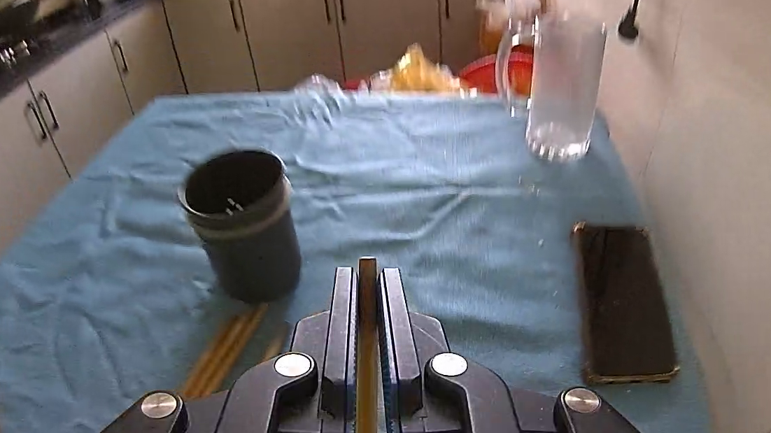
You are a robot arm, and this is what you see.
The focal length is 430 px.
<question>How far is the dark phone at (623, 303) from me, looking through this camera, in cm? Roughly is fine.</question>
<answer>about 28 centimetres</answer>
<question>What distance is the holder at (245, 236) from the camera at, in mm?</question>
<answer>about 293 millimetres</answer>
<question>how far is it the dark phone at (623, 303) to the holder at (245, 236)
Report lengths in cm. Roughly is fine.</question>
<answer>about 29 centimetres</answer>
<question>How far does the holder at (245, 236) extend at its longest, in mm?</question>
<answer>about 127 millimetres</answer>
